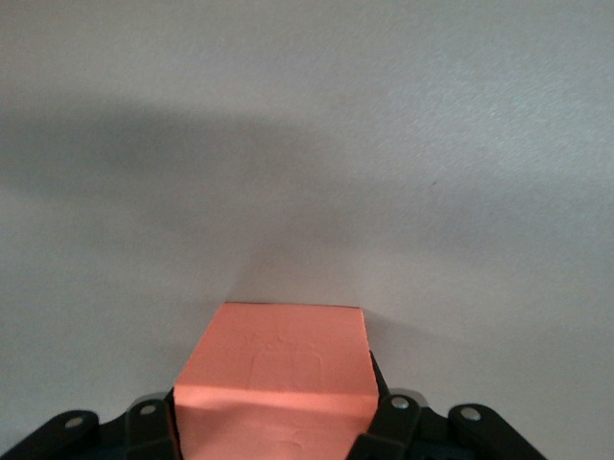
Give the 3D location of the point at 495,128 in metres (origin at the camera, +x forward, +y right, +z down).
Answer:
(0.145, 0.073, -0.040)

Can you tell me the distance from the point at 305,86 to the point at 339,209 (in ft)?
0.16

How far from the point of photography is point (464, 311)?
0.16 metres

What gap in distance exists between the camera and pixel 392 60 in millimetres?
140

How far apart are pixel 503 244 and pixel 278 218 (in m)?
0.10

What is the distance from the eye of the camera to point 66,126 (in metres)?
0.15

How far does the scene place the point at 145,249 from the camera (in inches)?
6.31

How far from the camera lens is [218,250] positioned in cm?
15.9

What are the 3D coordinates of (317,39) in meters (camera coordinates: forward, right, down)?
(0.138, 0.003, -0.072)

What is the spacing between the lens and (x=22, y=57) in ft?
0.47

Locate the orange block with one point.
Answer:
(272, 369)

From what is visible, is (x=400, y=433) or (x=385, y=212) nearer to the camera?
(x=400, y=433)

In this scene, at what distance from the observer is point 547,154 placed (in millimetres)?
147

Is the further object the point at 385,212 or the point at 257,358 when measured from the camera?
the point at 385,212

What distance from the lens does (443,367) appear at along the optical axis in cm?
17.1

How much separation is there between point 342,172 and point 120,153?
9.1 centimetres

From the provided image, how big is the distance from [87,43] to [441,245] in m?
0.16
